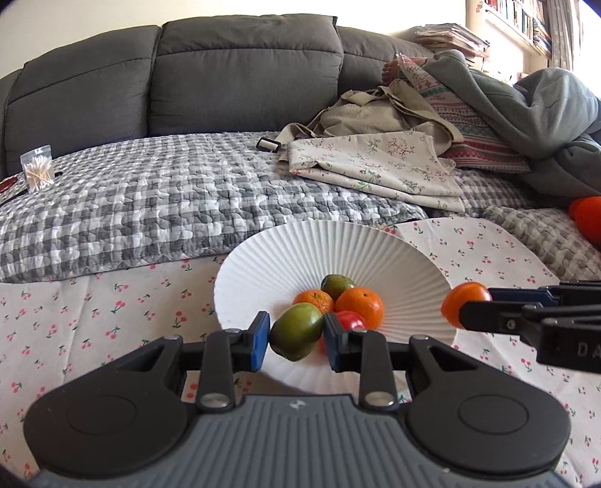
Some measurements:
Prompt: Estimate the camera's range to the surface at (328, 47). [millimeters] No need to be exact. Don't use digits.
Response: seven hundred four millimetres

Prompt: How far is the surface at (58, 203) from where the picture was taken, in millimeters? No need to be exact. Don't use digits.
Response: two hundred eighty millimetres

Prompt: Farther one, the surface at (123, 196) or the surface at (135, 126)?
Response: the surface at (135, 126)

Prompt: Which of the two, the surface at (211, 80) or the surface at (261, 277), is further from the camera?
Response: the surface at (211, 80)

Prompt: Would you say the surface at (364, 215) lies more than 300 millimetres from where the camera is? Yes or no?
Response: yes

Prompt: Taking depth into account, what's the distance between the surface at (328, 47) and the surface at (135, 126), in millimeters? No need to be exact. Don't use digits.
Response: six hundred thirty-three millimetres

